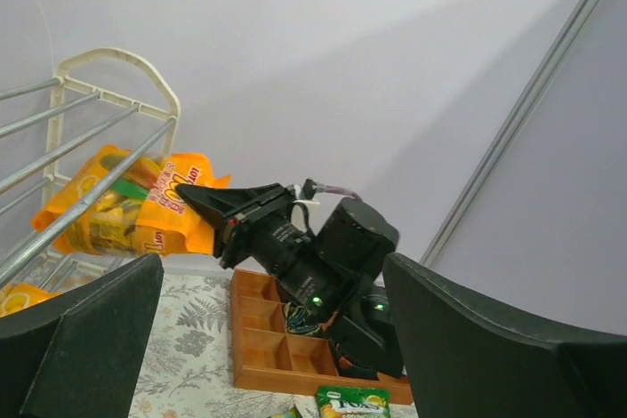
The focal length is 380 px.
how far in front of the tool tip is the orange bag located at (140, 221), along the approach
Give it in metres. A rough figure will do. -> 0.15 metres
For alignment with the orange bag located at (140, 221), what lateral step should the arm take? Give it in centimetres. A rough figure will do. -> 13 centimetres to the left
